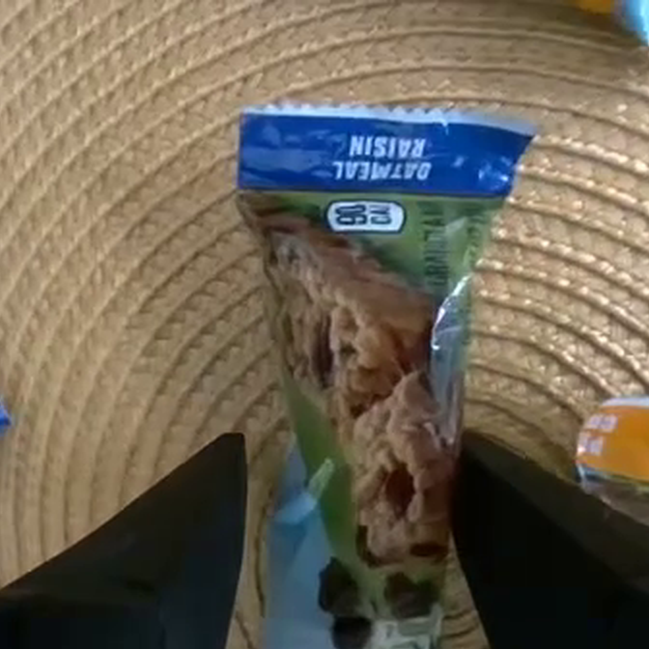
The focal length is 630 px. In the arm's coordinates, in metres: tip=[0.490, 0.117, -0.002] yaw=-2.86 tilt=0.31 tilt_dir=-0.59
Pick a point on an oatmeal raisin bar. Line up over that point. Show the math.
Oatmeal raisin bar: at (373, 367)
Where the gripper would land: (341, 457)
Offset right in the picture ≈ 0.005 m
Offset up in the picture ≈ 0.018 m
Picture right, in the arm's axes = (cos(yaw), sin(yaw)) = (cos(-2.86), sin(-2.86)) = (-0.961, -0.278)
Picture up, in the arm's axes = (-sin(yaw), cos(yaw)) = (0.278, -0.961)
Move = offset right * picture right + offset up * picture up = 0.005 * (-0.961, -0.278) + 0.018 * (0.278, -0.961) = (0.000, -0.019) m
Goal = tip + move = (0.490, 0.117) + (0.000, -0.019) = (0.490, 0.098) m
Distance to move = sqrt(0.000^2 + (-0.019)^2) = 0.019 m
Already lined up (within 0.02 m)? 0.019 < 0.02, so yes
